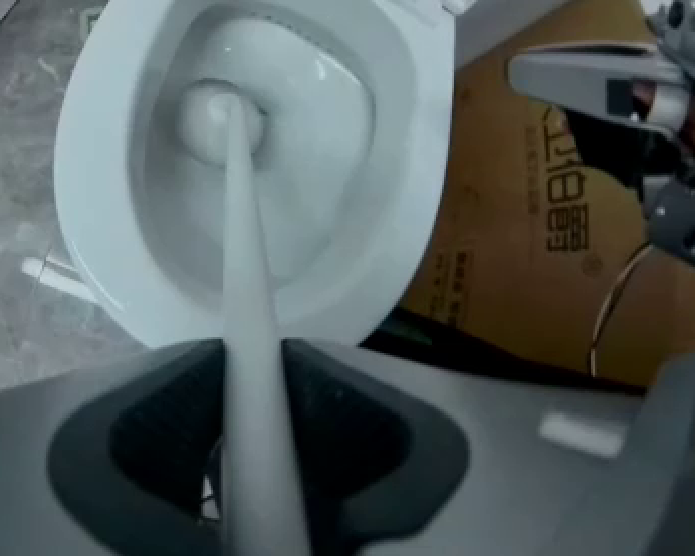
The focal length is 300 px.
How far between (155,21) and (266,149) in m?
0.324

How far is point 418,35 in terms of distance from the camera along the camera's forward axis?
0.981 feet

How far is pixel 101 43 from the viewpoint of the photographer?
4.80 inches

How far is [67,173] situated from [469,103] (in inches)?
34.96

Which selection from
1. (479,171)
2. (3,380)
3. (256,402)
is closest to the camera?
(256,402)

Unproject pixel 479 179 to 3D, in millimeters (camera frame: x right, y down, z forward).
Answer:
(313, -209, 695)

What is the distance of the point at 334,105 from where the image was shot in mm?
405

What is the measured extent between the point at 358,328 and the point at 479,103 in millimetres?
733

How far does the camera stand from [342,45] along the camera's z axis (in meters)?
0.334

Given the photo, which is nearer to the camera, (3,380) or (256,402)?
(256,402)

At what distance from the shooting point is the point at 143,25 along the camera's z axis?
0.451ft

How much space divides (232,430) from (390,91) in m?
0.365

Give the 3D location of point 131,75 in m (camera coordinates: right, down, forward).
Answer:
(-0.144, -0.137, 0.140)

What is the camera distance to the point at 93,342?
47.0cm

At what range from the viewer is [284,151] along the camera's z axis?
17.88 inches

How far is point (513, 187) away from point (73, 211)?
0.723 metres

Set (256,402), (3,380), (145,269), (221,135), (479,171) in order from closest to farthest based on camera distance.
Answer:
1. (256,402)
2. (145,269)
3. (221,135)
4. (3,380)
5. (479,171)

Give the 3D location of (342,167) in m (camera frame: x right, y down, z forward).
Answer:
(-0.002, -0.149, 0.405)

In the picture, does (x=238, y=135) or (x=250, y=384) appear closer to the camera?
(x=250, y=384)

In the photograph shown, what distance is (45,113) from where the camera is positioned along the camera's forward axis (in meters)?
0.345

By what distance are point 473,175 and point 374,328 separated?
0.586 meters

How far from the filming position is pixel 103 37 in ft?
0.399

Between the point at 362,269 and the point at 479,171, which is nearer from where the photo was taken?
the point at 362,269
